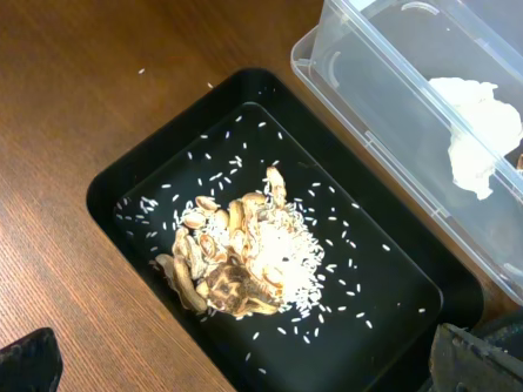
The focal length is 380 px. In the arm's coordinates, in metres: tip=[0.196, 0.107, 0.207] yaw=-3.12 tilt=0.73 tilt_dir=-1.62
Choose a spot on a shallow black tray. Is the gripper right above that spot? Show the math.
Shallow black tray: at (359, 367)
Where the gripper would land: (228, 328)
Error right in the image ≈ 0.105 m
Error up in the image ≈ -0.030 m
Image right, in the arm's axes = (cos(yaw), sin(yaw)) = (cos(-3.12), sin(-3.12)) = (-1.000, -0.022)
Image up, in the arm's axes = (-sin(yaw), cos(yaw)) = (0.022, -1.000)
Move = error right × image right + error up × image up = 0.105 × (-1.000, -0.022) + (-0.030) × (0.022, -1.000) = (-0.106, 0.028) m
New position = tip + move = (0.196, 0.107) + (-0.106, 0.028) = (0.090, 0.135) m
Distance to move = √((-0.106)² + 0.028²) = 0.110 m
Lined up (within 0.02 m)? 0.110 ≥ 0.02, so no
